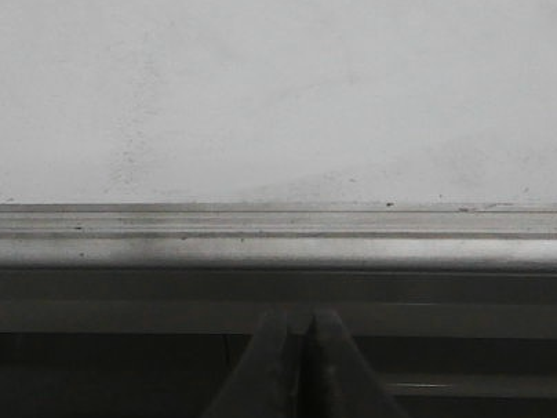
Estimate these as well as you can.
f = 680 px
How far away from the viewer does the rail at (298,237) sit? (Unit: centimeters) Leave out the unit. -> 20.7
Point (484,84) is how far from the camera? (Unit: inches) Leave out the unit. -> 8.1
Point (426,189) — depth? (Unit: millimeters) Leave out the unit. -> 206
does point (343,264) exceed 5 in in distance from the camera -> yep
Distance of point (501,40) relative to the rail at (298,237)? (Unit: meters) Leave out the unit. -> 0.087
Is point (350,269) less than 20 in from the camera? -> yep
